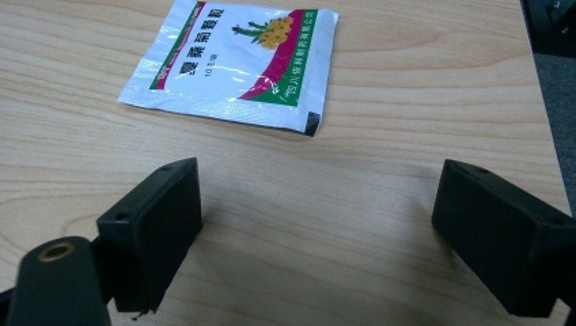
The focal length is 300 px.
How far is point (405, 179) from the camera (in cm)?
10.8
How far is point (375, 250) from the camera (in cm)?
9.6
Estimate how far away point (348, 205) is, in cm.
10.4
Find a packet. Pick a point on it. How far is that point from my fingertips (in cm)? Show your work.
Where the fingertips would meet: pixel (310, 180), depth ≈ 11.2 cm
Packet: pixel (234, 61), depth ≈ 12.7 cm
Forward = object depth - fingertip depth = 12.7 - 11.2 = 1.5 cm
Right of the fingertips ≈ -3.2 cm
Down from the fingertips ≈ -5.0 cm
Total distance = sqrt(forward^2 + right^2 + down^2) = sqrt(1.5^2 + (-3.2)^2 + (-5.0)^2) = 6.1 cm
